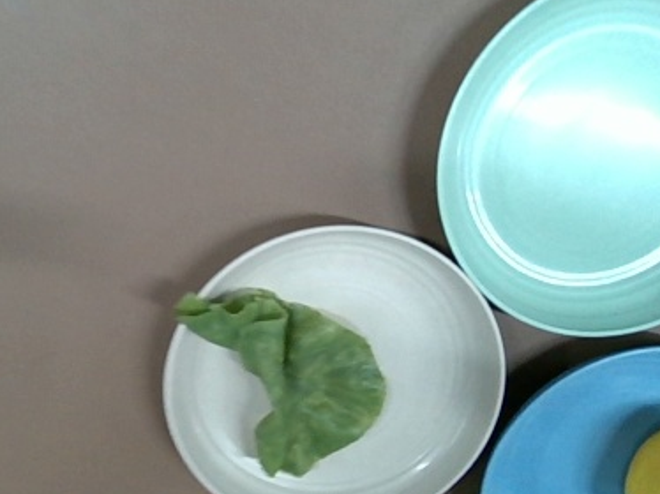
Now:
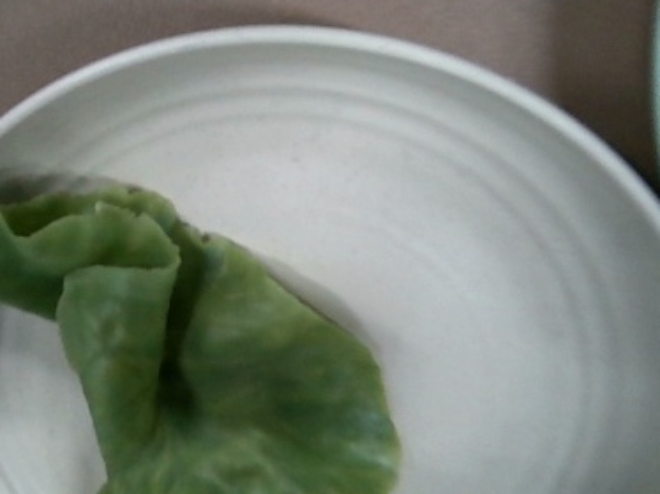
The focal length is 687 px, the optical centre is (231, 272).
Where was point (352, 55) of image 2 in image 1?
[342, 231]
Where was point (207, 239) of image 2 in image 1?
[292, 304]
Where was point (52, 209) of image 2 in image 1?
[235, 303]
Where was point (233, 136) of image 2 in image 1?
[299, 263]
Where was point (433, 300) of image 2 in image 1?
[385, 314]
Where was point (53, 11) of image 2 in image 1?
[218, 224]
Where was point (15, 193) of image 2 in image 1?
[216, 298]
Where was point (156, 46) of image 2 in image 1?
[275, 239]
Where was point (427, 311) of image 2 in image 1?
[384, 319]
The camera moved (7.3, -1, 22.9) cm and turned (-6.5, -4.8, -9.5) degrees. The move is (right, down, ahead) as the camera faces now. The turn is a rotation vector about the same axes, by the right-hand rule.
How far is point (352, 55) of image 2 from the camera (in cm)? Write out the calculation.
In image 1: (342, 231)
Lens distortion: small
Corrected for the turn = (342, 231) rotated by (6.5, 4.8, 9.5) degrees = (416, 175)
Disparity in y = 175 − 55 = 120 px
Pixels from centre = 175 − 272 = -97 px
Depth = (focal length × move down − pixels from centre × move ahead) ÷ disparity = (687 × (-1) − (-97) × 22.9) ÷ 120 = (-687 − (-2221.3)) ÷ 120 = 1534.3 ÷ 120 = 12.8 cm
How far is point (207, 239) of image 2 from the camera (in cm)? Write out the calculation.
In image 1: (292, 304)
Lens distortion: small
Corrected for the turn = (292, 304) rotated by (6.5, 4.8, 9.5) degrees = (351, 241)
Disparity in x = 351 − 207 = 144 px
Pixels from centre = 351 − 231 = 120 px
Depth = (focal length × move right − pixels from centre × move ahead) ÷ disparity = (687 × 7.3 − 120 × 22.9) ÷ 144 = (5015.1 − 2748) ÷ 144 = 2267.1 ÷ 144 = 15.7 cm
